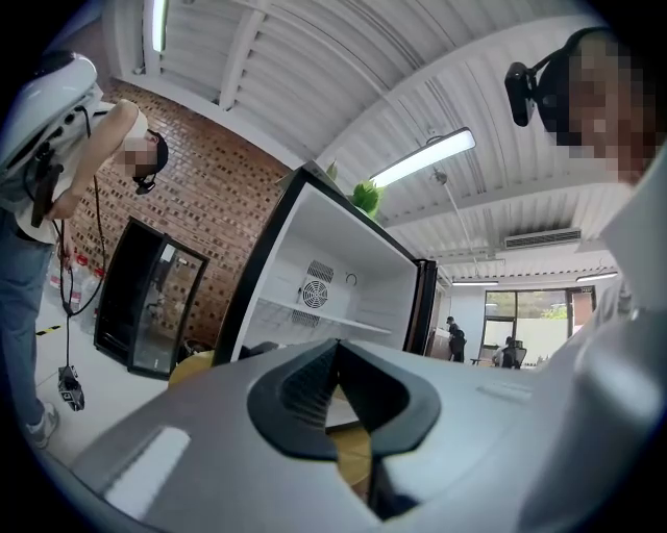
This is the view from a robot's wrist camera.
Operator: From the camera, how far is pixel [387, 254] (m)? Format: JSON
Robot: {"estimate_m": 0.381}
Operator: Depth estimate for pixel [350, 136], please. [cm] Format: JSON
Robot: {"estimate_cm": 138.4}
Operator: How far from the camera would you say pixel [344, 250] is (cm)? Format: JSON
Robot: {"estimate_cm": 42.5}
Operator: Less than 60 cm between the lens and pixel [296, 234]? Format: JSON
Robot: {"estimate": true}
